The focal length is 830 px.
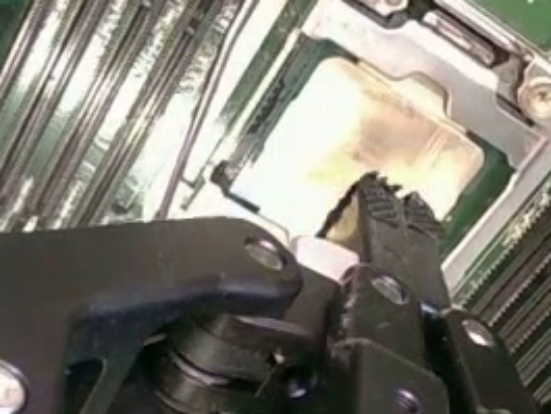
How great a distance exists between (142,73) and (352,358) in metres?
0.104

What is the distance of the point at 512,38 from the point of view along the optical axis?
172 millimetres

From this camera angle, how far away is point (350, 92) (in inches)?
6.93

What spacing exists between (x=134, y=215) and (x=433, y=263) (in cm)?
8.1

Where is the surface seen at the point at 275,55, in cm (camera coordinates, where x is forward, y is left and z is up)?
(17.8, 0.0, 3.2)

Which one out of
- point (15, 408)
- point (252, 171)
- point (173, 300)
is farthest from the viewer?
point (252, 171)

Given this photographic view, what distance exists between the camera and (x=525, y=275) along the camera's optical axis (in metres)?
0.200

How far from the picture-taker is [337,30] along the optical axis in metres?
0.171

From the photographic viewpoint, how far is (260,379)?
11.0 centimetres

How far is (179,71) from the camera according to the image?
181mm

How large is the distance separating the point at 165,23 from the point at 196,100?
0.68 inches

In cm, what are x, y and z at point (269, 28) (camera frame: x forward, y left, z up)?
(17.7, 0.1, 3.7)

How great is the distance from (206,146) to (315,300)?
7.5 centimetres

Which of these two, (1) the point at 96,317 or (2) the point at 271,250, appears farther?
(2) the point at 271,250

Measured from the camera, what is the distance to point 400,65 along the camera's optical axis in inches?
6.83

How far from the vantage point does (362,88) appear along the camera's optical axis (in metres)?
0.176

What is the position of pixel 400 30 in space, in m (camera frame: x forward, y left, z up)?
(0.171, -0.026, 0.036)

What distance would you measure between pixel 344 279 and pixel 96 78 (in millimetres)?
84

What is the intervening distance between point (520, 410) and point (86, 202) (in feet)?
0.398

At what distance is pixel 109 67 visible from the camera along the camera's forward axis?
7.13 inches

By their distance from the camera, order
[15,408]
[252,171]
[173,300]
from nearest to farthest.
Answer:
1. [15,408]
2. [173,300]
3. [252,171]

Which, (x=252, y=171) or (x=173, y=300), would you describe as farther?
(x=252, y=171)
